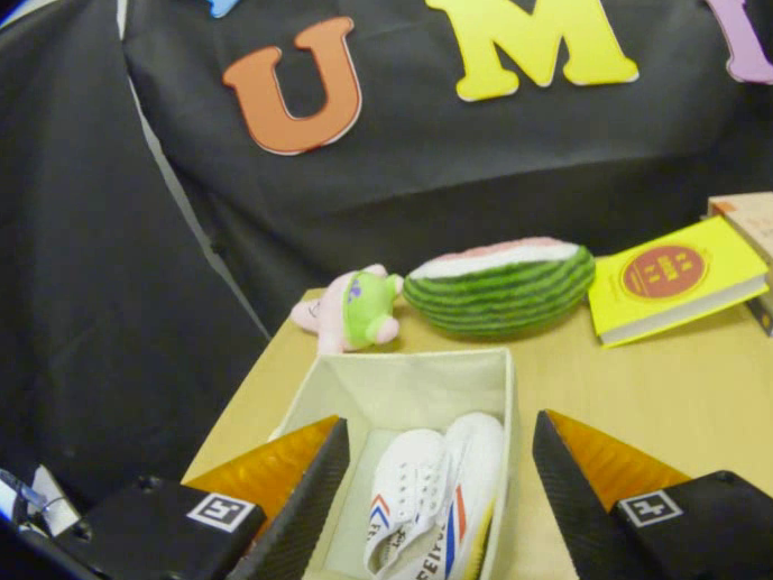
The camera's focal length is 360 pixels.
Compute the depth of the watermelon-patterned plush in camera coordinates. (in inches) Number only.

19.3

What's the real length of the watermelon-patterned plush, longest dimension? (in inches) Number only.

11.1

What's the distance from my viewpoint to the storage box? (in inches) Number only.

13.8

